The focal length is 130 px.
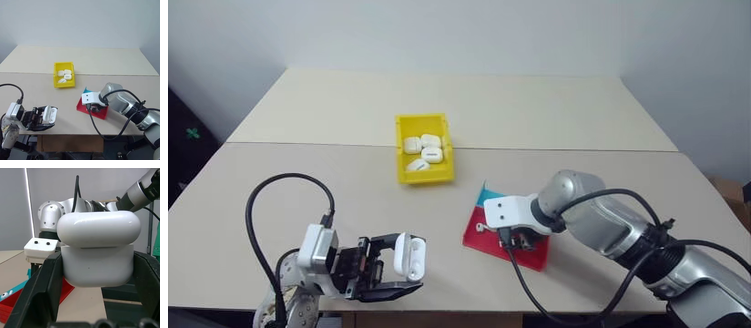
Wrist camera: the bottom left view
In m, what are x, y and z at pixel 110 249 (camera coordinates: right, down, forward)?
(0.020, 0.001, 0.085)

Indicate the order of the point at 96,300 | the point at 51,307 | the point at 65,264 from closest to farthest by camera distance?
the point at 51,307
the point at 65,264
the point at 96,300

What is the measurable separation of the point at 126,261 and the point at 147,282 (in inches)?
0.79

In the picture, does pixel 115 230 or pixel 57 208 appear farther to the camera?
pixel 57 208

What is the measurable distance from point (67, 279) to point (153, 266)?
0.055 metres

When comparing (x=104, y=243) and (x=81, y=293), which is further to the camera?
(x=81, y=293)

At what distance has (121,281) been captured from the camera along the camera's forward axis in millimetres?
86

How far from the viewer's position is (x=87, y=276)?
87 millimetres

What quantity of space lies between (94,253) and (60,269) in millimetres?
25

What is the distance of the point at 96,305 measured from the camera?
0.780 feet

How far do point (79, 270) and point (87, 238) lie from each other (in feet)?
0.079

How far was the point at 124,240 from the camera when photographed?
0.076m

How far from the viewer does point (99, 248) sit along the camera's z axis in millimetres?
85

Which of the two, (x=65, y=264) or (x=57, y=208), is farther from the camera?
(x=57, y=208)

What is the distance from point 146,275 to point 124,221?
3.3 cm

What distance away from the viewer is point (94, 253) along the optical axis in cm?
8.6

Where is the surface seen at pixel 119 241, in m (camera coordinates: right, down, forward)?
(0.023, -0.004, 0.076)

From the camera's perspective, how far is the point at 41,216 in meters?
0.279

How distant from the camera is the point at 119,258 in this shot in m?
0.085

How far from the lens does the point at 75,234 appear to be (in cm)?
7.4

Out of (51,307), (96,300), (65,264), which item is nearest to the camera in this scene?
(51,307)

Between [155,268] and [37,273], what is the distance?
0.063 metres

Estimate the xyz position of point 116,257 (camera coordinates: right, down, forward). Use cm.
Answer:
(2.4, 0.6, 8.5)
